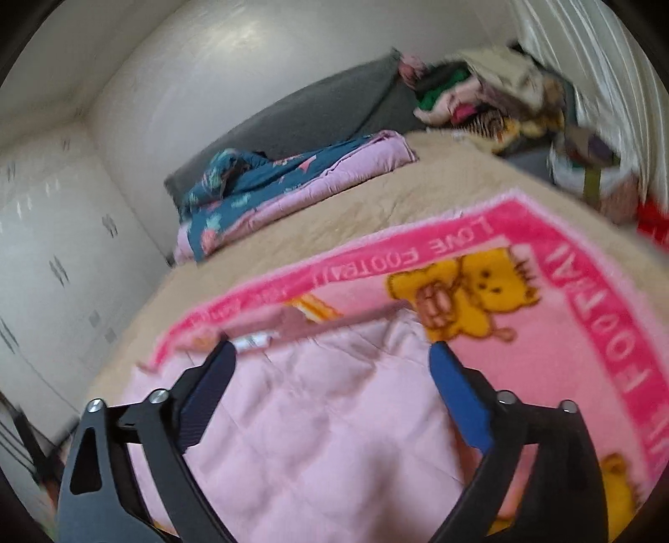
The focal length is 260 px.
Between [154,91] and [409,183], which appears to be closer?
[409,183]

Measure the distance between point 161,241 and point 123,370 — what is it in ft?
6.994

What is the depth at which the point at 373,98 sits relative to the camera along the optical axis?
4.693 feet

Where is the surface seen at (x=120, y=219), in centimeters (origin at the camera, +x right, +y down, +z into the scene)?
(-225.4, -57.3, 198.6)

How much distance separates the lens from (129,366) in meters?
0.711

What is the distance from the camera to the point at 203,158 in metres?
1.754

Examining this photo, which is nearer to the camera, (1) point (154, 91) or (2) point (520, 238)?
(2) point (520, 238)

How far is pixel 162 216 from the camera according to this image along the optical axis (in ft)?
7.250

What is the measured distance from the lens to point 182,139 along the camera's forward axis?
5.819 ft

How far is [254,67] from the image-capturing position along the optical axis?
1456mm

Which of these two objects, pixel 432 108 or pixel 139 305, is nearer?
pixel 432 108

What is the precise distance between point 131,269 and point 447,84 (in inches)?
119.59

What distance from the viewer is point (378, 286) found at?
42.3 cm

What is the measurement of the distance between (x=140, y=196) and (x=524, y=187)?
3043 mm

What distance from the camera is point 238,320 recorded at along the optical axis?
1.835 ft

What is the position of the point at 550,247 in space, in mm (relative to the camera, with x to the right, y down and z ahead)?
(336, -41, 288)

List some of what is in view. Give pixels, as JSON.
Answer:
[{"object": "small white label", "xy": [254, 342]}, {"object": "blanket", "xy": [585, 334]}, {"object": "darker dusty-pink corduroy collar", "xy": [317, 323]}]

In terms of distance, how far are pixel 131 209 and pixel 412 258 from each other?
3.017 m
